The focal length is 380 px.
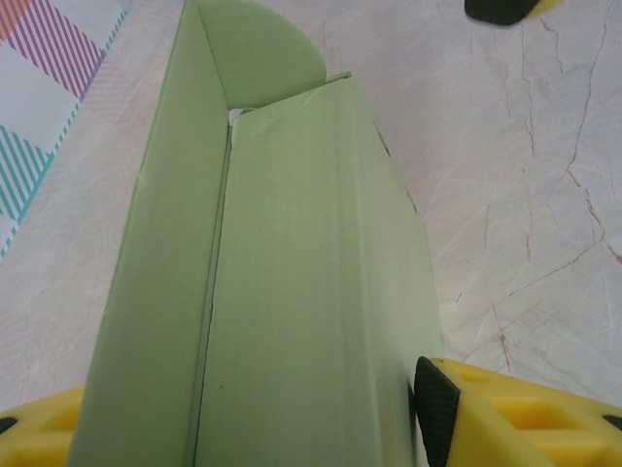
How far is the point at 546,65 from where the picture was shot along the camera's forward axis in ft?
0.65

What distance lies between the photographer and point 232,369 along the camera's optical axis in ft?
0.25

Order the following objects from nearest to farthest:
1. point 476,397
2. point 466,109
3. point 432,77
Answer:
point 476,397, point 466,109, point 432,77

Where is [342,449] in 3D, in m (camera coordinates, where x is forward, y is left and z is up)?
(0.064, -0.006, -0.037)

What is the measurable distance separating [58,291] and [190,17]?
287mm

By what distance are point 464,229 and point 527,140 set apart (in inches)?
2.18

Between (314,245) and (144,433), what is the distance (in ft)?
0.15

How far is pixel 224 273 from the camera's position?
8.8 cm

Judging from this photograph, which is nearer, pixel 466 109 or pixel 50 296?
pixel 466 109

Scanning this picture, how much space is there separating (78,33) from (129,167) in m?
0.29

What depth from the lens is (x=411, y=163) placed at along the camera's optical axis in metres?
0.21

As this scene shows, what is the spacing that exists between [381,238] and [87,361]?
9.44 inches

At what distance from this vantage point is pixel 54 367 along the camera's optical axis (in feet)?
0.86

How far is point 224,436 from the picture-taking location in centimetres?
7.2

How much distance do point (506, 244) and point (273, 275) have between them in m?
0.13

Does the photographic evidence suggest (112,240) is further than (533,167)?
Yes

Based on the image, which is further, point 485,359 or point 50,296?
point 50,296

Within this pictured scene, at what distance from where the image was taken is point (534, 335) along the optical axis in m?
0.15

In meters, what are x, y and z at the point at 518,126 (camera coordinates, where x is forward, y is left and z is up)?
(0.190, -0.107, 0.054)

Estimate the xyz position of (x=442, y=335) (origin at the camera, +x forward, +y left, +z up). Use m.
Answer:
(0.163, -0.059, -0.043)

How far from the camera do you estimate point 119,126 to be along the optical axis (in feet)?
1.24

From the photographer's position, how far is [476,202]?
18.3 cm

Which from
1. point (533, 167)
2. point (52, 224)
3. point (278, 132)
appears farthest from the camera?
point (52, 224)
